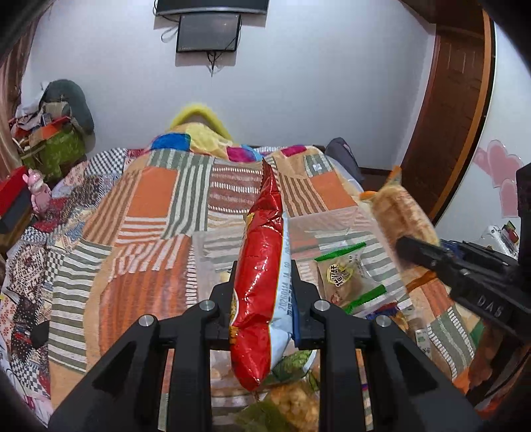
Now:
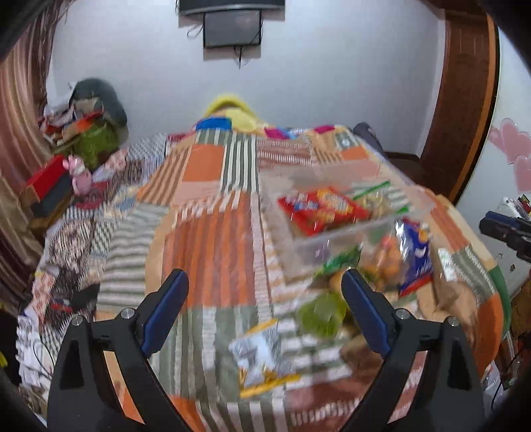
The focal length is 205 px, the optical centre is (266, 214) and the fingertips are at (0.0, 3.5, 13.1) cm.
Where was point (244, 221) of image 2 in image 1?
[177, 288]
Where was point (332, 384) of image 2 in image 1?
out of view
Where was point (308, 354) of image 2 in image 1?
out of view
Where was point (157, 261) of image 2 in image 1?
[94, 319]
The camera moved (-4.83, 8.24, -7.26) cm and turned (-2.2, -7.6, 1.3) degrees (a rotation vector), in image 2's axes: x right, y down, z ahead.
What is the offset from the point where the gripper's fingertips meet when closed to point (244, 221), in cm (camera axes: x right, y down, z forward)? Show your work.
Same point in image 1: (177, 288)
Lens distortion: too large to triangulate
Depth by eye ≈ 34.2 cm
Right of the camera = (x - centre x) · depth / focal length = (244 - 266) · 34.2 / 205 = -3.7 cm
Down from the camera = (y - centre y) · depth / focal length = (221 - 214) · 34.2 / 205 = 1.2 cm
Offset = (right, down, depth) - fingertips = (-3.7, 1.2, 34.2) - (0.0, 3.5, 13.1) = (-3.7, -2.3, 21.1) cm
Would the fingertips close on that exact spot? no
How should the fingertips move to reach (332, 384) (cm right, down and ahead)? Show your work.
Same point in image 1: out of view, so can't triangulate
Depth by eye ≈ 14.8 cm
Right of the camera ≈ 6.8 cm
Down from the camera ≈ 17.5 cm
Offset = (right, down, depth) - fingertips = (6.8, 17.5, 14.8) - (0.0, 3.5, 13.1) = (6.8, 14.0, 1.7) cm
Would the fingertips close on that exact spot? no
